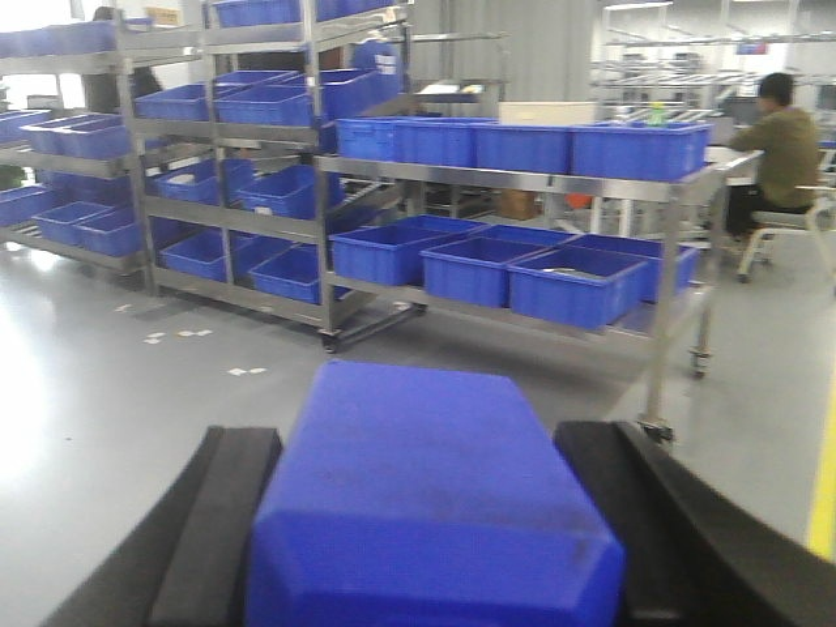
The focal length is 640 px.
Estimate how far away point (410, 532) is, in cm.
7.4
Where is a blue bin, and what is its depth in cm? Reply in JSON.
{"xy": [588, 299], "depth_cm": 198.9}
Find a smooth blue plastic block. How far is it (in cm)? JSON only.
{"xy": [465, 271], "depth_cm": 223.0}
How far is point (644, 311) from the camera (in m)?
2.18
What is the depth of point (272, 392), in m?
2.42
